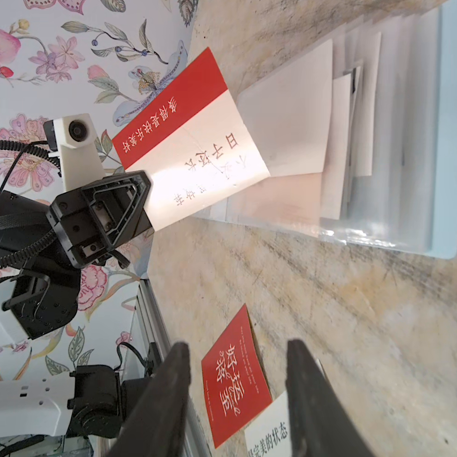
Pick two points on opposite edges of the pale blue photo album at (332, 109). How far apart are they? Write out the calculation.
Physical size ≈ 14.3 cm
Edges: (326, 239), (337, 28)
Apparent size = √((337 - 326)² + (239 - 28)²) = 211 px
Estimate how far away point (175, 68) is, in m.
0.758
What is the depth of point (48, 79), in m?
0.653
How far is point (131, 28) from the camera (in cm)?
70.1
